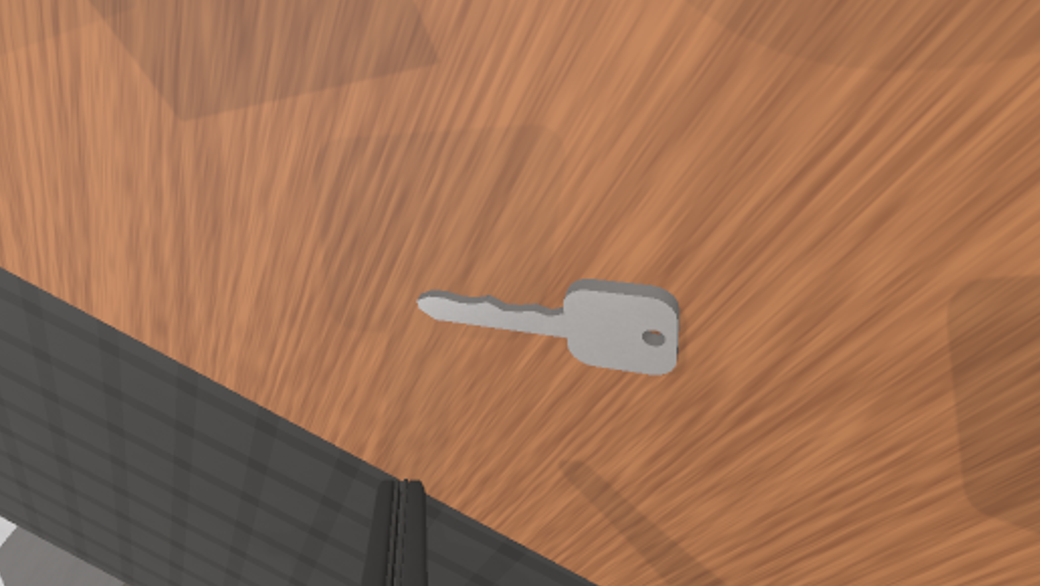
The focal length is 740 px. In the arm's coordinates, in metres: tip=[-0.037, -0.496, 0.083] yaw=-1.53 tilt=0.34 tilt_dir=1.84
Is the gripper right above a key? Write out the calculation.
Key: at (586, 322)
Spot straight below the gripper: (474, 321)
Error right in the picture ≈ 0.021 m
Error up in the picture ≈ 0.011 m
Picture right, in the arm's axes = (cos(yaw), sin(yaw)) = (cos(-1.53), sin(-1.53)) = (0.041, -0.999)
Picture up, in the arm's axes = (-sin(yaw), cos(yaw)) = (0.999, 0.041)
Move = error right × picture right + error up × picture up = 0.021 × (0.041, -0.999) + 0.011 × (0.999, 0.041) = (0.012, -0.021) m
New position = tip + move = (-0.037, -0.496) + (0.012, -0.021) = (-0.025, -0.517) m
Length of the move = √(0.012² + (-0.021)²) = 0.024 m
Lined up (within 0.02 m)? 0.024 ≥ 0.02, so no
